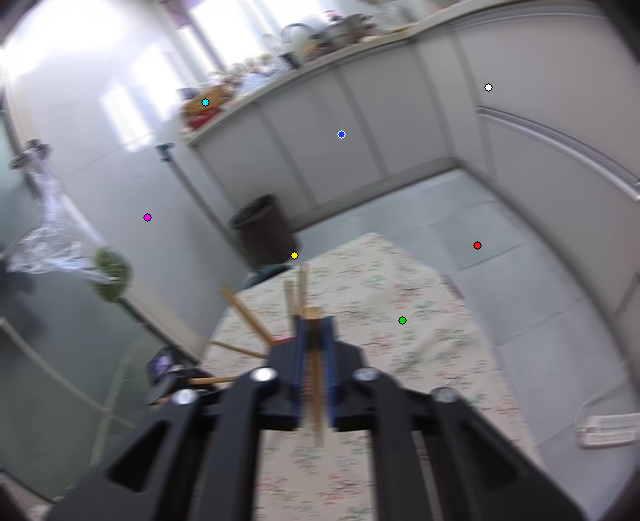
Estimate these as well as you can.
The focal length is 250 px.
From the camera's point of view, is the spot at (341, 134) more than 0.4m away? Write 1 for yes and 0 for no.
1

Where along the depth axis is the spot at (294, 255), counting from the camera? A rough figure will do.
The estimated depth of the spot at (294, 255) from the camera is 1.29m.

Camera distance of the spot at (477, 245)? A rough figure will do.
The camera is separated from the spot at (477, 245) by 0.78m.

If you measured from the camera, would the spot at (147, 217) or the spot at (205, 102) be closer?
Of the spot at (205, 102) and the spot at (147, 217), the one nearer the lens is the spot at (147, 217).

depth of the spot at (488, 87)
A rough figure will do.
The distance from the camera to the spot at (488, 87) is 0.52m.

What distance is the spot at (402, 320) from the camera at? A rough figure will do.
The depth at the spot at (402, 320) is 0.43m.

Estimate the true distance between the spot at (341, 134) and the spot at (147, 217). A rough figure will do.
The spot at (341, 134) and the spot at (147, 217) are 0.92m apart.

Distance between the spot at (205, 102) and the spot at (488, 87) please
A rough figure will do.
Measured in 3D, the distance from the spot at (205, 102) to the spot at (488, 87) is 1.28m.

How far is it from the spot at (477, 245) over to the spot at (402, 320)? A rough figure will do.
The distance separating the spot at (477, 245) and the spot at (402, 320) is roughly 0.57m.

